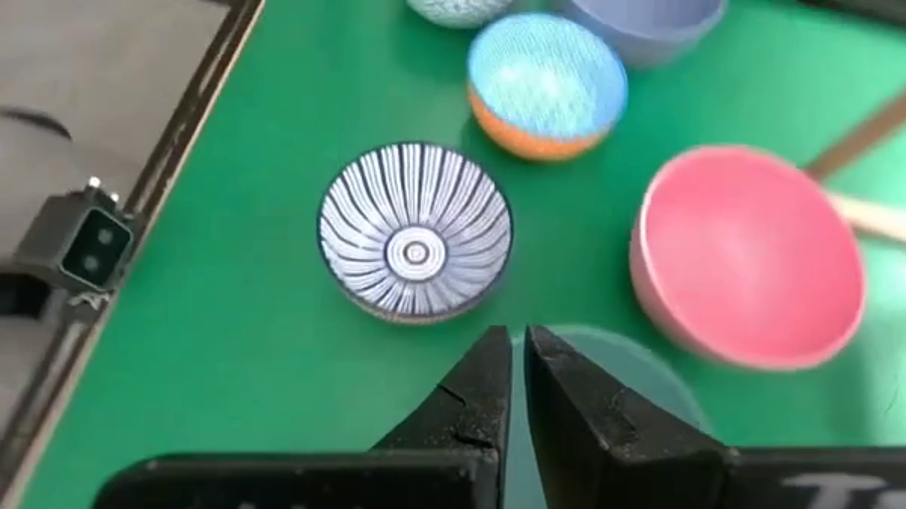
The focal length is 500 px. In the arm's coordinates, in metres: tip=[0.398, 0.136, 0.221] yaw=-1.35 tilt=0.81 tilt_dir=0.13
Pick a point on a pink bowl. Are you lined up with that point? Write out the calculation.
Pink bowl: pixel (748, 270)
Going straight down, the gripper lands at: (465, 454)
Offset right in the image: about 0.206 m
Offset up in the image: about 0.128 m
Image right, in the arm's axes = (cos(yaw), sin(yaw)) = (cos(-1.35), sin(-1.35)) = (0.219, -0.976)
Image up, in the arm's axes = (-sin(yaw), cos(yaw)) = (0.976, 0.219)
Move = offset right * image right + offset up * image up = 0.206 * (0.219, -0.976) + 0.128 * (0.976, 0.219) = (0.170, -0.173) m
New position = tip + move = (0.398, 0.136) + (0.170, -0.173) = (0.568, -0.037) m
Length of the move = sqrt(0.170^2 + (-0.173)^2) = 0.243 m
Lined up (within 0.02 m)? 0.243 >= 0.02, so no
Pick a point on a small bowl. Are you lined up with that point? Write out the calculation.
Small bowl: pixel (413, 211)
Going straight down, the gripper lands at: (465, 454)
Offset right in the image: about -0.040 m
Offset up in the image: about 0.156 m
Image right, in the arm's axes = (cos(yaw), sin(yaw)) = (cos(-1.35), sin(-1.35)) = (0.219, -0.976)
Image up, in the arm's axes = (-sin(yaw), cos(yaw)) = (0.976, 0.219)
Move = offset right * image right + offset up * image up = -0.040 * (0.219, -0.976) + 0.156 * (0.976, 0.219) = (0.143, 0.073) m
New position = tip + move = (0.398, 0.136) + (0.143, 0.073) = (0.541, 0.209) m
Length of the move = sqrt(0.143^2 + 0.073^2) = 0.161 m
Lined up (within 0.02 m)? 0.161 >= 0.02, so no
